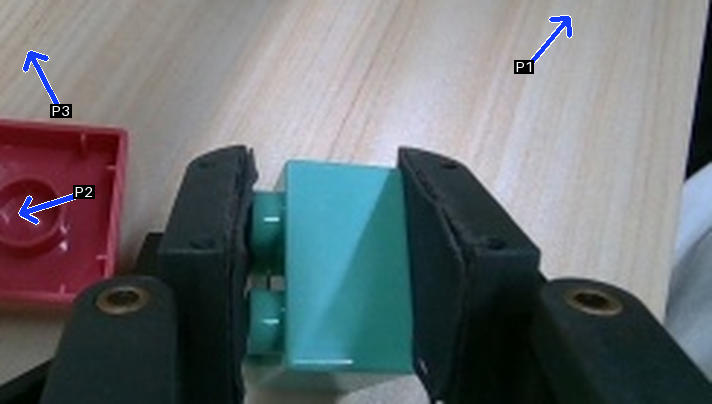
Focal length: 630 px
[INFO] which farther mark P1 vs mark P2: Mark P1
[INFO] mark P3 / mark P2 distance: 40 mm
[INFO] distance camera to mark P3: 124 mm
